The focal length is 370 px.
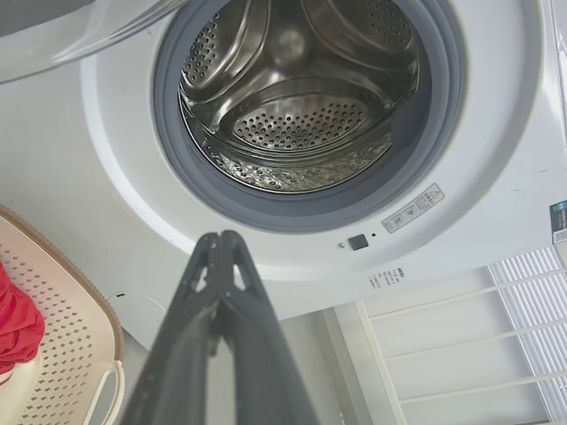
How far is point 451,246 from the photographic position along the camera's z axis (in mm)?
529

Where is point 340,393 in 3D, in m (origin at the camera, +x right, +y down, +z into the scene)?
(0.277, 0.900, 1.876)

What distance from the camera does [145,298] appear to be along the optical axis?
0.60 meters

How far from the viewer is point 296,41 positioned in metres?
0.76

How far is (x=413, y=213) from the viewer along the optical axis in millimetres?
523

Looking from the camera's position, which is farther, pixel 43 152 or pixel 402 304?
pixel 402 304

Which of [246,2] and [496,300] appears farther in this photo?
[496,300]

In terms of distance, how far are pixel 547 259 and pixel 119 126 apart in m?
1.91

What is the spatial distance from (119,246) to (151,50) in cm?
28.9

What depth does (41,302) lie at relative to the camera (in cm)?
48.1

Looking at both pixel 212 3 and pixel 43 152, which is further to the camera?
pixel 43 152

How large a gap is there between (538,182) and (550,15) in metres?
0.19

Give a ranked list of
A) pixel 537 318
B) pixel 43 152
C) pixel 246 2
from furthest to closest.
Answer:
pixel 537 318 → pixel 246 2 → pixel 43 152

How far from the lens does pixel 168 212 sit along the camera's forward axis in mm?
518

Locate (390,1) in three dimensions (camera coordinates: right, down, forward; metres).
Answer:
(0.108, -0.215, 0.398)

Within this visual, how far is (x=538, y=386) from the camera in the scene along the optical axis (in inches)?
68.59

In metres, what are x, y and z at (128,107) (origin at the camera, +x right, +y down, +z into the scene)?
(-0.191, -0.130, 0.434)

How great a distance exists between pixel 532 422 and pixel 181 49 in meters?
2.10

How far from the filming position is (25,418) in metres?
0.44

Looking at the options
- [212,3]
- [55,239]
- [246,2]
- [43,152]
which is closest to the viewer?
[212,3]

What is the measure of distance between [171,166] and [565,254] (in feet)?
6.16

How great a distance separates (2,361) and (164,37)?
446mm

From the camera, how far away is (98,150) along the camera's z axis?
0.44 m
